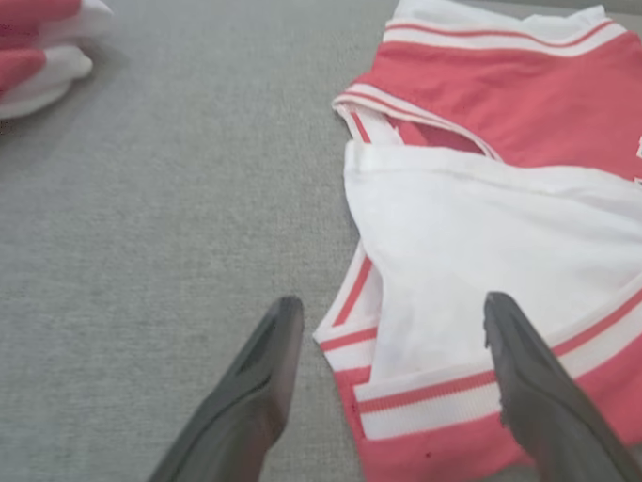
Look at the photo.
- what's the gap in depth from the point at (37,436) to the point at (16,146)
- The gap is 3.4 in.
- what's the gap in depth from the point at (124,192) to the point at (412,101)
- The gap is 1.3 in.
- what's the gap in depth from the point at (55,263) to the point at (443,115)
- The gap is 1.9 in.
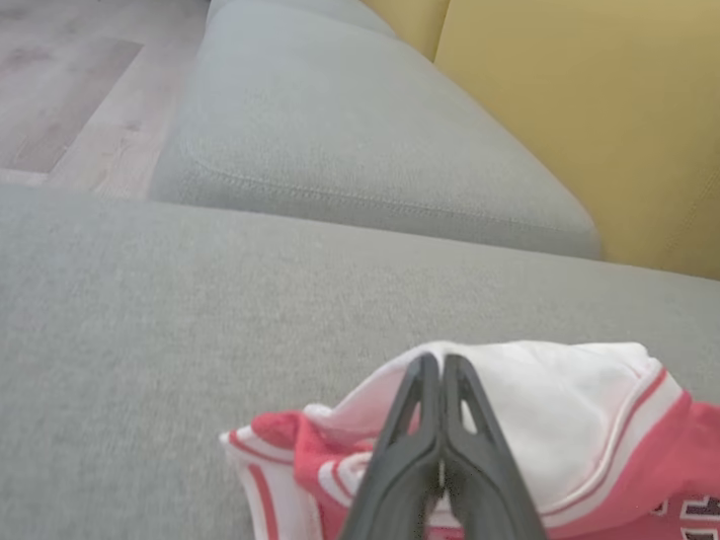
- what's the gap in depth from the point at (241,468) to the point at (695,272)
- The gap is 17.5 in.
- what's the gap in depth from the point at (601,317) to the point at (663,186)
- The gap is 11.1 in.
